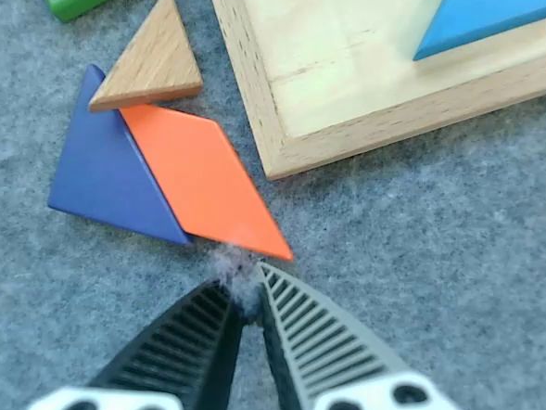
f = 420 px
In camera coordinates, pixel (194, 147) has a depth of 0.128 m.
The estimated depth of pixel (529, 136) from the camera is 0.127 m.
From the viewpoint of this photo, pixel (290, 192) is 0.134 m away.
Pixel (537, 385) lies at roughly 0.123 m from the camera.
From the viewpoint of this photo, pixel (318, 34) is 0.133 m away.
The camera sees pixel (178, 268) at a depth of 0.136 m.
